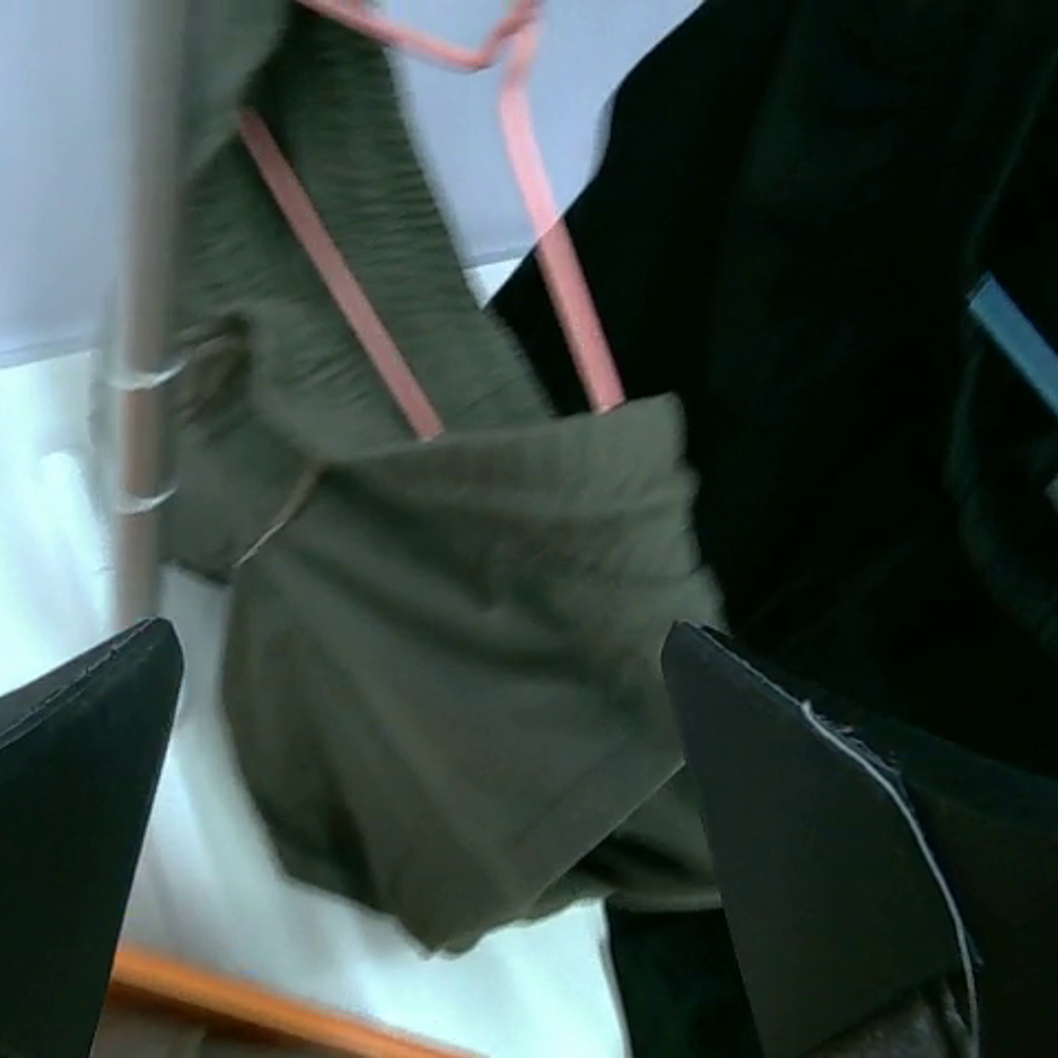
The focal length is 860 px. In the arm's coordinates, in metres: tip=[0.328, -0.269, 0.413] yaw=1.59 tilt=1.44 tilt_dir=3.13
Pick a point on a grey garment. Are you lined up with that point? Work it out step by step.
Grey garment: at (457, 605)
Spot straight below the gripper: (256, 944)
Offset right in the image ≈ 0.032 m
Offset up in the image ≈ 0.062 m
Image right, in the arm's axes = (cos(yaw), sin(yaw)) = (cos(1.59), sin(1.59)) = (-0.019, 1.000)
Image up, in the arm's axes = (-sin(yaw), cos(yaw)) = (-1.000, -0.019)
Move = offset right * image right + offset up * image up = 0.032 * (-0.019, 1.000) + 0.062 * (-1.000, -0.019) = (-0.063, 0.031) m
Goal = tip + move = (0.328, -0.269) + (-0.063, 0.031) = (0.265, -0.238) m
Length of the move = sqrt((-0.063)^2 + 0.031^2) = 0.070 m
Lined up (within 0.02 m)? 0.070 >= 0.02, so no
